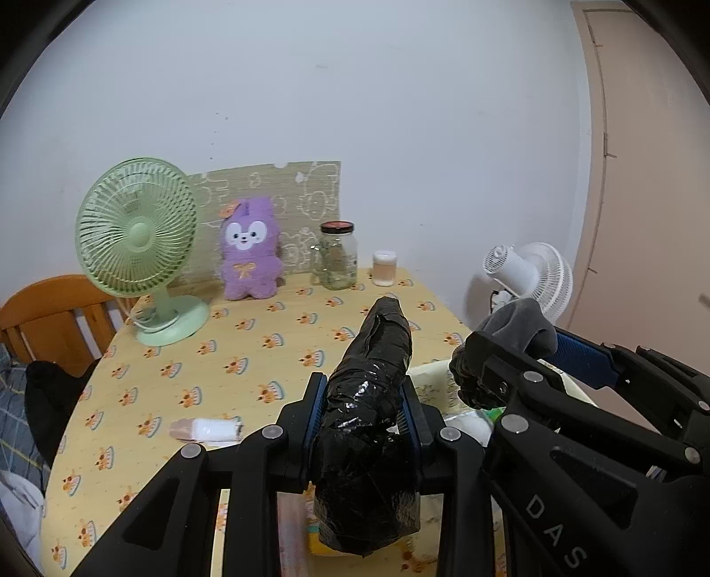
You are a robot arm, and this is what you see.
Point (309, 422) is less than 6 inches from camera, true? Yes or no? Yes.
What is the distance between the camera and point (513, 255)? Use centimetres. 63.4 centimetres.
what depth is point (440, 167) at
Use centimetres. 64.0 centimetres.
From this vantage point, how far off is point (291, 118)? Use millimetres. 490 millimetres.
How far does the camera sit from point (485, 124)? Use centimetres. 59.9 centimetres.
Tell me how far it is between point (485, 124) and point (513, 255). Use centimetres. 39.9 centimetres.
